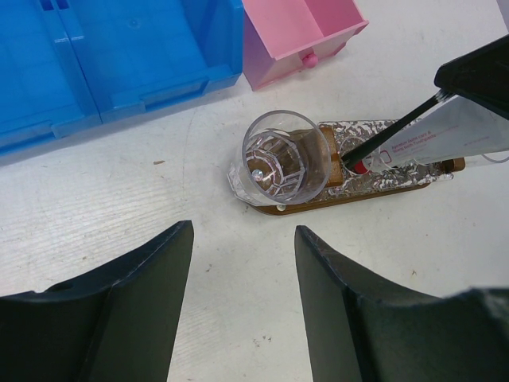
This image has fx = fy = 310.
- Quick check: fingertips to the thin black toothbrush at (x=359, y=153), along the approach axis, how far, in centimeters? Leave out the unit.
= 13.8
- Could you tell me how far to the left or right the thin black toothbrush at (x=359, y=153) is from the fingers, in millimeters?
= 105 to the right
